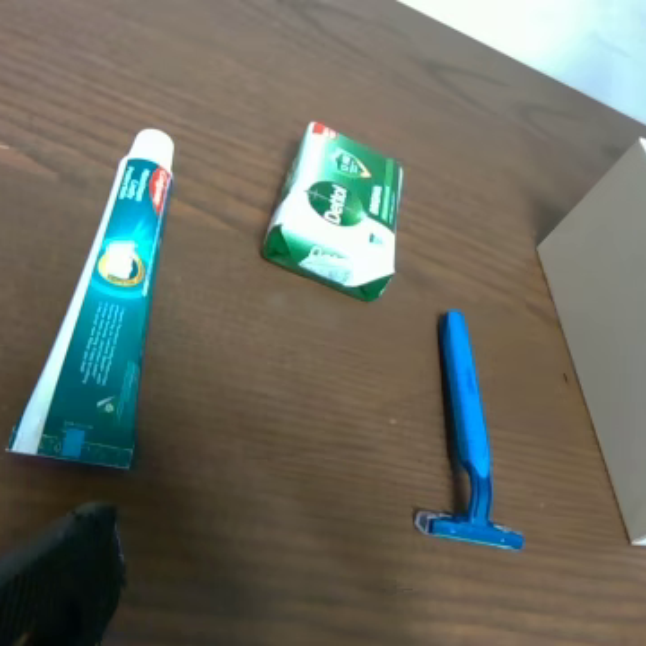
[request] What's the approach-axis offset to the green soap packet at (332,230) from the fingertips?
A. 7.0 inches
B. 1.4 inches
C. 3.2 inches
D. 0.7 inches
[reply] A
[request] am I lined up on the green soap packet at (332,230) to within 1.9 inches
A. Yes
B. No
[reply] A
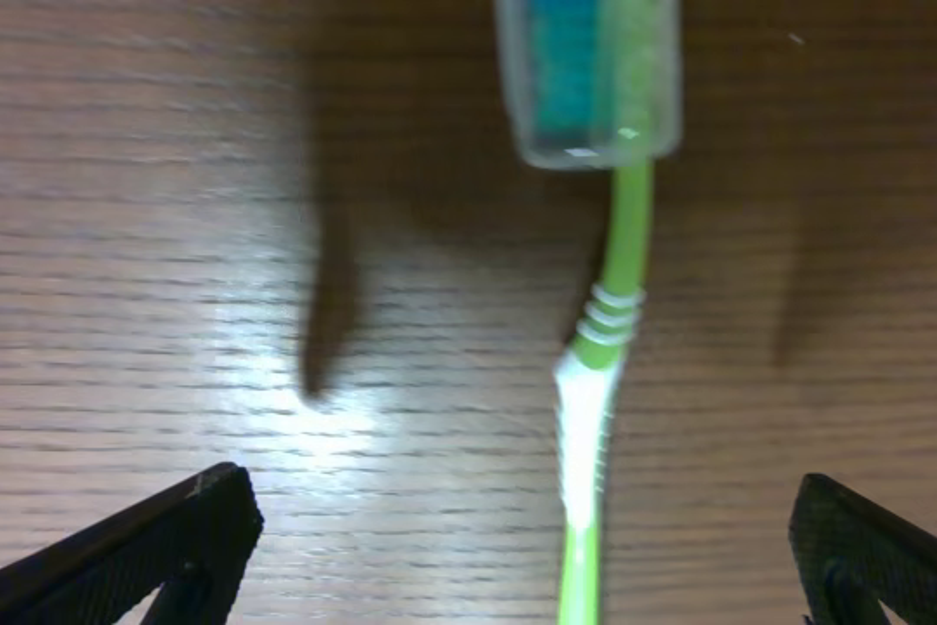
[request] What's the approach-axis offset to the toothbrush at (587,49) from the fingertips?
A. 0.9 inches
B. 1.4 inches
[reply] A
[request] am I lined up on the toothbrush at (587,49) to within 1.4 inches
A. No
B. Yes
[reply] A
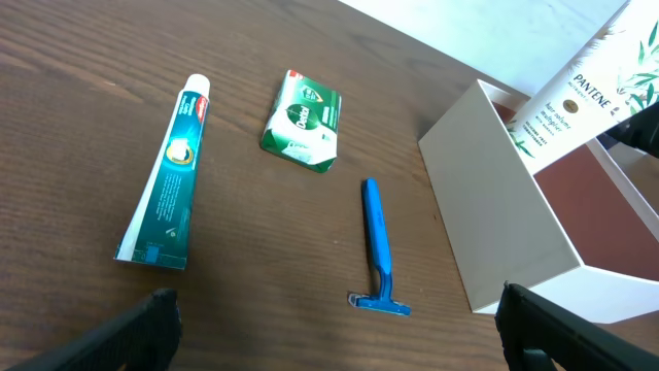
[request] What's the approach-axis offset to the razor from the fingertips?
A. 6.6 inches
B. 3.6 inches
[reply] B
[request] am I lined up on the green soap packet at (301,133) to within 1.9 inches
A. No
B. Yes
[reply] B
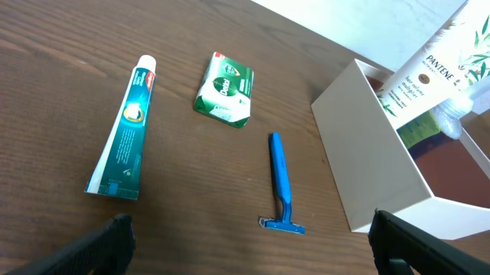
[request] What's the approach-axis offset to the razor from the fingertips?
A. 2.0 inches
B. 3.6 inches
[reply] B
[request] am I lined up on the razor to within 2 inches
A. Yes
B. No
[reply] B
